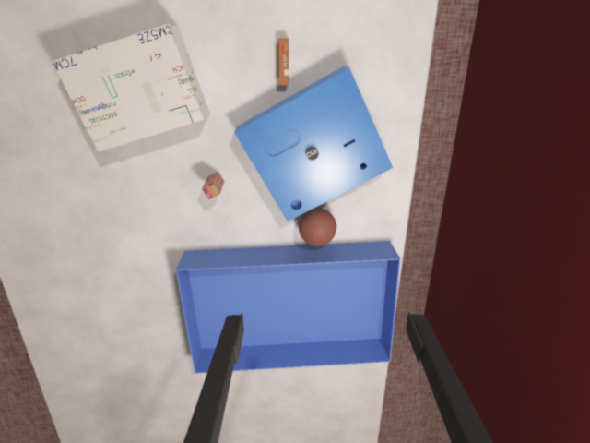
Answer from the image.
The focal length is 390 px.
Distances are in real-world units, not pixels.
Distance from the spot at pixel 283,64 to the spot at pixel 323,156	126 millimetres
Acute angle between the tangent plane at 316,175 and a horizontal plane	0°
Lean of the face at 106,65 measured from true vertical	90°
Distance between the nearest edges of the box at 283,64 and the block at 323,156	14 millimetres
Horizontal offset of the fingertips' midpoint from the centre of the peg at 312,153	29 millimetres
